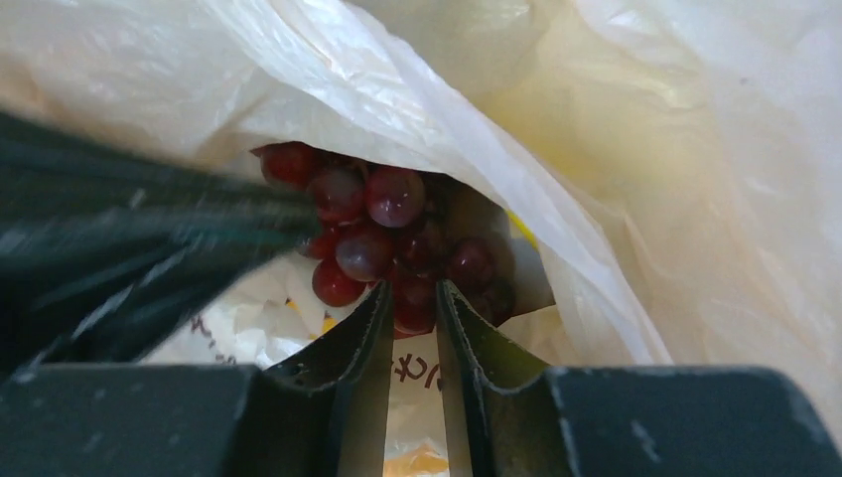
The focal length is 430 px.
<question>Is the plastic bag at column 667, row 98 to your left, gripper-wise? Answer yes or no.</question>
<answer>no</answer>
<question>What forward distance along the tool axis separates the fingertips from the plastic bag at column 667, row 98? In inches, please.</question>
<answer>around 2.6 inches</answer>
